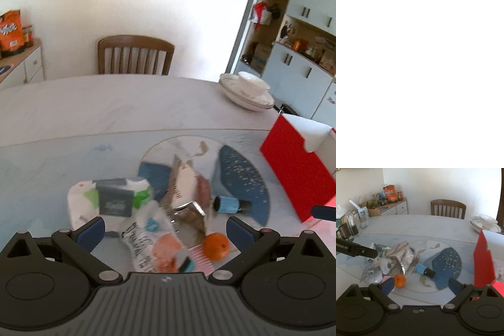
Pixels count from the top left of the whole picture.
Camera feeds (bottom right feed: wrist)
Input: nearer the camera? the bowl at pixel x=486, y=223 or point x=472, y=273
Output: point x=472, y=273
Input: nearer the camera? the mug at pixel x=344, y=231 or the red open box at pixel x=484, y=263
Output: red open box
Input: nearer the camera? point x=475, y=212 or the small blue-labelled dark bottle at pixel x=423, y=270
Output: small blue-labelled dark bottle at pixel x=423, y=270
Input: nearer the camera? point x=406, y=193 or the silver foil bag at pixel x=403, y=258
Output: silver foil bag at pixel x=403, y=258
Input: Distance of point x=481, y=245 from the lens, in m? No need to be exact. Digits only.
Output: 0.25
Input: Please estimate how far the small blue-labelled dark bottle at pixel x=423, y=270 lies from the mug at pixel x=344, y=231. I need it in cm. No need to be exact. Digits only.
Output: 63
